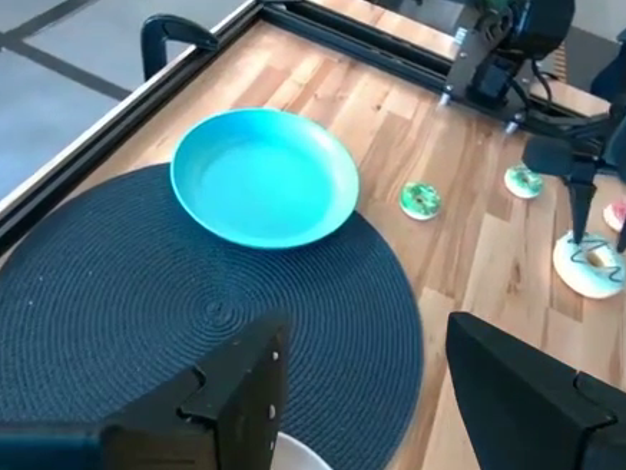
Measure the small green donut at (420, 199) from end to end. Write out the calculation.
Physical size ≈ 5.0 cm
Opposite edges: (400, 201), (440, 201)
Size in pixels = 440 − 400 = 40 px
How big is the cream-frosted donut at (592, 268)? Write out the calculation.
Physical size ≈ 8.6 cm
Opposite edges: (562, 237), (617, 291)
Size in pixels = √((617 − 562)² + (291 − 237)²) = 77 px
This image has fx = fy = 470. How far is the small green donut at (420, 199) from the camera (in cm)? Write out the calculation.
Depth = focal length × physical size ÷ size in pixels = 470 × 5.0 ÷ 40 = 58.8 cm
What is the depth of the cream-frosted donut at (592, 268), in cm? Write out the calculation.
Depth = focal length × physical size ÷ size in pixels = 470 × 8.6 ÷ 77 = 52.5 cm
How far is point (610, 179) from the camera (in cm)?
69.1
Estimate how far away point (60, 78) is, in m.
1.83
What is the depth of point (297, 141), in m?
0.57
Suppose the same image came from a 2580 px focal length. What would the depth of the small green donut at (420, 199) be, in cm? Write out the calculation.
Depth = focal length × physical size ÷ size in pixels = 2580 × 5.0 ÷ 40 = 322.5 cm
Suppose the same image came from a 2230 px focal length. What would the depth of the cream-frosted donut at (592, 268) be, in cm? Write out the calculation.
Depth = focal length × physical size ÷ size in pixels = 2230 × 8.6 ÷ 77 = 249.1 cm
